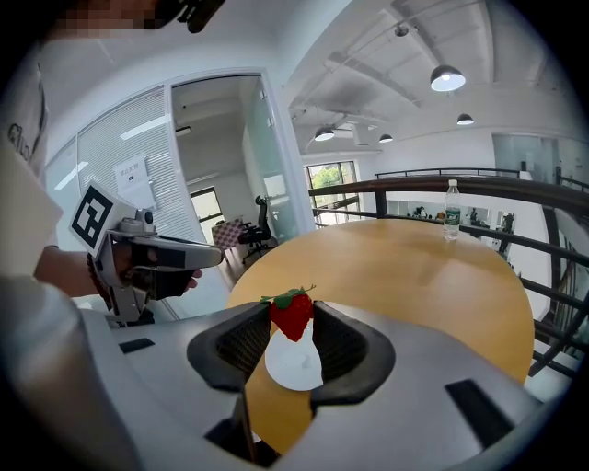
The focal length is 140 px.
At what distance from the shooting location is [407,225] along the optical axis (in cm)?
59.2

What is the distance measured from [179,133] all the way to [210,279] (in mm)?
2744

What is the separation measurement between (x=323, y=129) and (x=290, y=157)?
287.2cm

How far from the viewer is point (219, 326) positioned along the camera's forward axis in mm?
60

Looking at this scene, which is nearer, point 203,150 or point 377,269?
point 377,269

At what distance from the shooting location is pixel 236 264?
259.1 cm

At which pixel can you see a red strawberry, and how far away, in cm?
(292, 315), 9.5 cm

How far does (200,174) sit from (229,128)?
1.49 m

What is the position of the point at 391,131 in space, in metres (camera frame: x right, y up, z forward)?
(4.316, 4.458, 4.550)

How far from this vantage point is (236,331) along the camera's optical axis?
0.06m

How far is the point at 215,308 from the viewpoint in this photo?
1236 mm

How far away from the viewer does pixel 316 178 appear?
219.27 inches

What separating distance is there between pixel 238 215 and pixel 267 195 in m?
2.30

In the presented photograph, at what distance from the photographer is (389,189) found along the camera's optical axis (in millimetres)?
719

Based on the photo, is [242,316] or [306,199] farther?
[306,199]

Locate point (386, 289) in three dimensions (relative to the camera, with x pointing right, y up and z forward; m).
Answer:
(0.240, -0.151, 0.307)

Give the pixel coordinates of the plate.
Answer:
(294, 363)

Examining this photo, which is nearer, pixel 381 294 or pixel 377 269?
pixel 381 294

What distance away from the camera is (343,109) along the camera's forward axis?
146.36 inches
